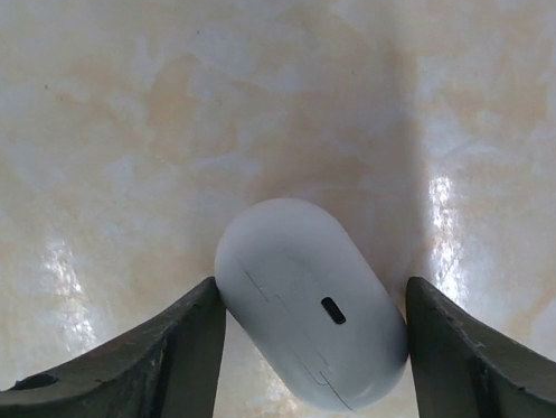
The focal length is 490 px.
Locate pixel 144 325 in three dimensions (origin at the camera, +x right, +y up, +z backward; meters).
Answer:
(-0.028, -0.025, -0.105)

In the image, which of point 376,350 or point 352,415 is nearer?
point 376,350

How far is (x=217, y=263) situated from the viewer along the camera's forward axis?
137mm

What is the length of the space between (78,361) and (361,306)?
0.071m

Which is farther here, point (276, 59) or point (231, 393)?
point (231, 393)

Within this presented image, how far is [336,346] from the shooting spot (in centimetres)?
13.1

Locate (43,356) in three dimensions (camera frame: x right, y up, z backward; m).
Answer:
(-0.076, -0.049, -0.166)

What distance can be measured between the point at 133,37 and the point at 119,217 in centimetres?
5.3

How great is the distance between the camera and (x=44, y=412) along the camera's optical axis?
5.3 centimetres

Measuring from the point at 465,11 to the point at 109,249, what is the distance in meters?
0.126

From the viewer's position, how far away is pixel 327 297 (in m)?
0.129

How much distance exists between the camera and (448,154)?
13.7 centimetres

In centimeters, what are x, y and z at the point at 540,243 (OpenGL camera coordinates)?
(8.0, -1.0, -13.8)

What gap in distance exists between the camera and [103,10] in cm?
14.2

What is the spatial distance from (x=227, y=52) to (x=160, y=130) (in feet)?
0.098

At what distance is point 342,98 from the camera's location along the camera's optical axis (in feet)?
0.452

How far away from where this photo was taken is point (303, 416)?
0.522 ft

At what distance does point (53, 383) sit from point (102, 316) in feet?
0.293

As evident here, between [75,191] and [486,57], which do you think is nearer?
[486,57]

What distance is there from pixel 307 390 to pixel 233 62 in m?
0.095

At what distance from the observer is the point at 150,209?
15.1cm
